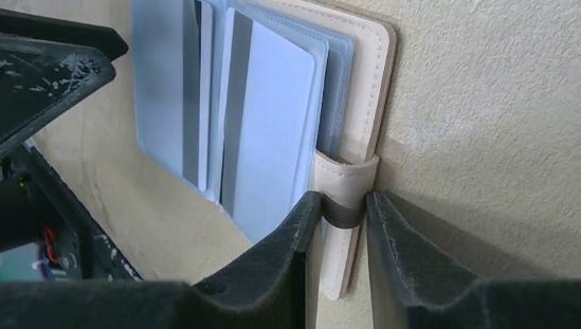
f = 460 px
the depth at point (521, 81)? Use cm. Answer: 10.5 centimeters.
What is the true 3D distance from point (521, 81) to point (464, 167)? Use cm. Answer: 2.9 centimeters.
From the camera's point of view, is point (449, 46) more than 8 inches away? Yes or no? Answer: No.
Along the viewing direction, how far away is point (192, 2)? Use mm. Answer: 191 millimeters.
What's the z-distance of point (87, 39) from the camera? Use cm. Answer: 22.6 centimeters.
